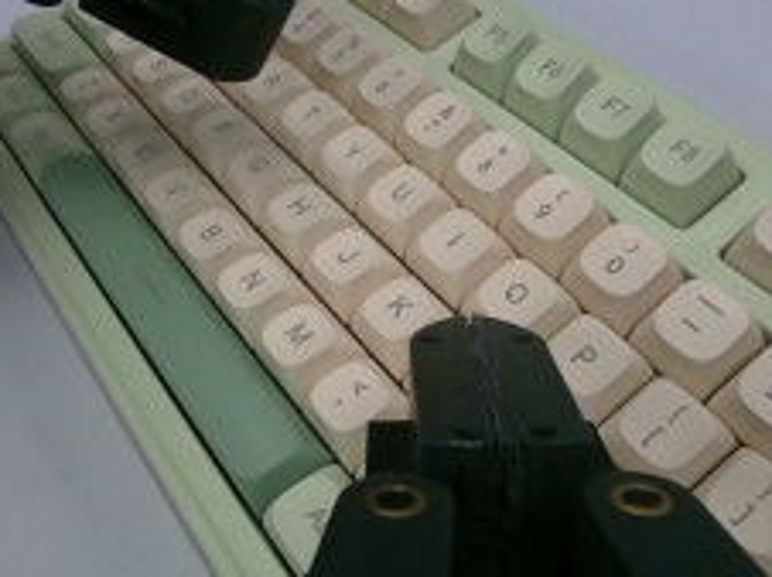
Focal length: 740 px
If the camera had to face the space bar squarely, which way would it rotate, left or right? -> left
Is the strip of image to the left of the space bar narrower than the strip to its right? -> yes
